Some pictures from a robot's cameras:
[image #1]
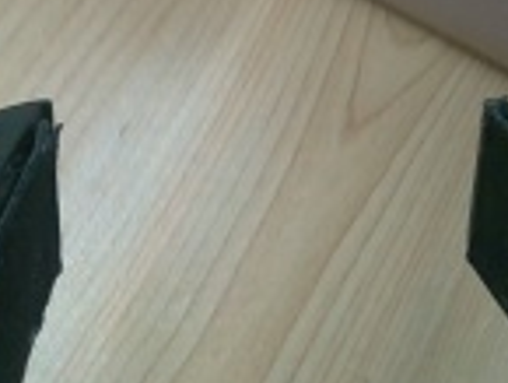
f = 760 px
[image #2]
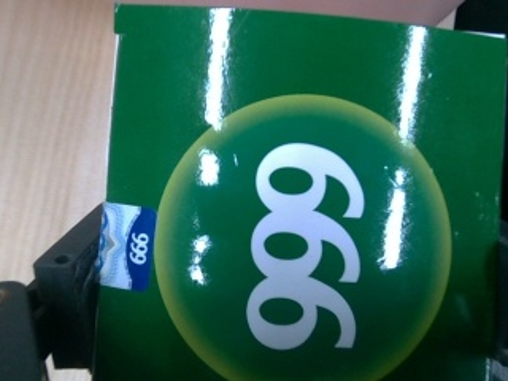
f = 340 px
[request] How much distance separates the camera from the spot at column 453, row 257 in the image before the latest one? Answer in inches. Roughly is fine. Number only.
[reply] 7
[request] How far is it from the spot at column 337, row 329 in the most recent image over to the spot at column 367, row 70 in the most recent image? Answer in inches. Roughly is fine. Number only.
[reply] 2
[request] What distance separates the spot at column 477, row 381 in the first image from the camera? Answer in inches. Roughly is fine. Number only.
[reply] 7
